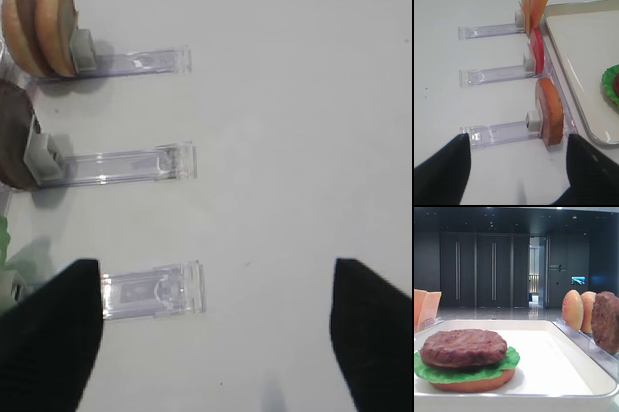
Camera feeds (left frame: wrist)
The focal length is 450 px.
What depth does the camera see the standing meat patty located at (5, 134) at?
Depth: 347mm.
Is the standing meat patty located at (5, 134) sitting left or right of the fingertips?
Going by the photo, left.
